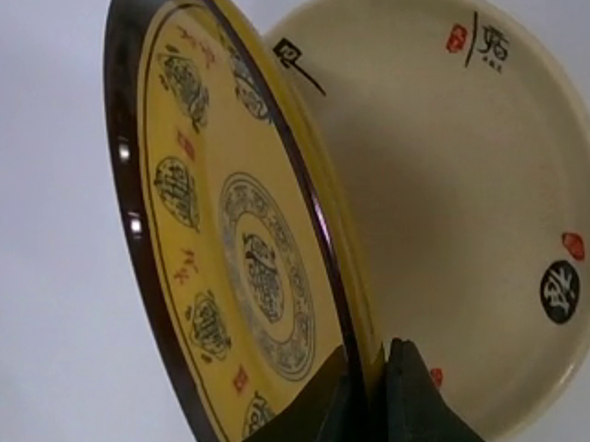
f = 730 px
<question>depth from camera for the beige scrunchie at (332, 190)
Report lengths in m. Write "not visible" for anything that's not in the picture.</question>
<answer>not visible</answer>
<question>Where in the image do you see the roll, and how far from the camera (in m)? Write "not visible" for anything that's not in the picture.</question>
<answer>not visible</answer>
<question>Can you see a yellow patterned plate?</question>
<answer>yes</answer>
